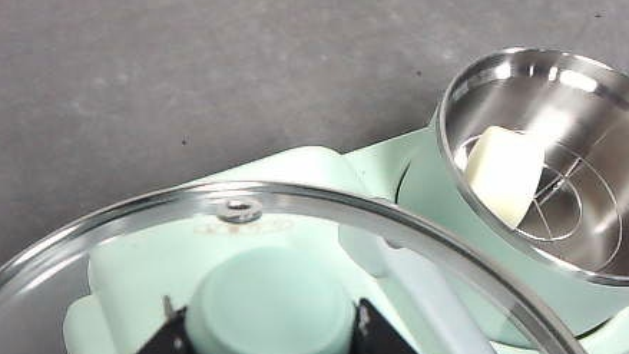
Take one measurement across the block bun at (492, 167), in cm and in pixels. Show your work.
True size ≈ 4.1 cm
Endpoints: (468, 155), (536, 189)
Size in pixels = √((536 − 468)² + (189 − 155)²) = 76 px
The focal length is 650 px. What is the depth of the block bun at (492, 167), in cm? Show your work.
Depth = focal length × true size ÷ size in pixels = 650 × 4.1 ÷ 76 = 35.1 cm
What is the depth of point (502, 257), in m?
0.331
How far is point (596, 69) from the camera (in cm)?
39.6
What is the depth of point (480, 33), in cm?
61.7
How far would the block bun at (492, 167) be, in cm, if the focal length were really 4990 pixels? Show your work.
Depth = focal length × true size ÷ size in pixels = 4990 × 4.1 ÷ 76 = 269.2 cm
